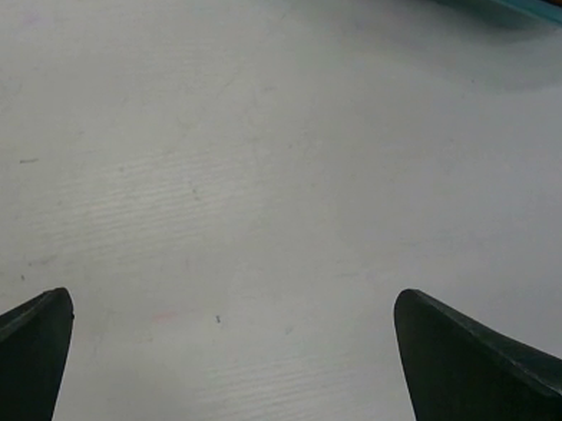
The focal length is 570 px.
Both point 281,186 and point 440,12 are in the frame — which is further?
point 440,12

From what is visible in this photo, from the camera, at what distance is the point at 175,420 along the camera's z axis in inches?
12.41

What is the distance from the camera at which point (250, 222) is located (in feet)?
1.12

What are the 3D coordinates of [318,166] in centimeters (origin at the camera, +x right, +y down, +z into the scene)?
(2.3, -2.7, 35.8)

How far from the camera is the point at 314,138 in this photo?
36.0cm

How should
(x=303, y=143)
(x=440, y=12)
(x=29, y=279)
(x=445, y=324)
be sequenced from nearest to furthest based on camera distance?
(x=445, y=324), (x=29, y=279), (x=303, y=143), (x=440, y=12)

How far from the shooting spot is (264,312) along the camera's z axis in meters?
0.34

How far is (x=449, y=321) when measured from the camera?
11.9 centimetres

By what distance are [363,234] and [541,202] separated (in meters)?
0.13

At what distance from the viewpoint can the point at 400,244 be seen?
0.37 meters

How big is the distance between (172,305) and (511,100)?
0.27 meters

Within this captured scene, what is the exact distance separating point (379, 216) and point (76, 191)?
0.19 meters

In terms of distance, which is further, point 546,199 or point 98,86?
point 546,199

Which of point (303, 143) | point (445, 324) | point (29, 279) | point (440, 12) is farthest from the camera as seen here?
point (440, 12)

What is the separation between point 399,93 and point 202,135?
13.4cm

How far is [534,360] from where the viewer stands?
9.8cm

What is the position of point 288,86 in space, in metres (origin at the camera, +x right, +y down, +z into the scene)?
(0.004, -0.078, 0.361)

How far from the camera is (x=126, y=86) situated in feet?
1.10

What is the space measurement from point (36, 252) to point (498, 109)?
31.3 cm

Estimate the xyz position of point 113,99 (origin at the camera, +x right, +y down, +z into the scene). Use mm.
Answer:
(-99, -66, 331)

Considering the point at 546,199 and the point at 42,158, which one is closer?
the point at 42,158

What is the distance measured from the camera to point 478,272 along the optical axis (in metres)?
0.38

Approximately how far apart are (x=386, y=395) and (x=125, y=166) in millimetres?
212
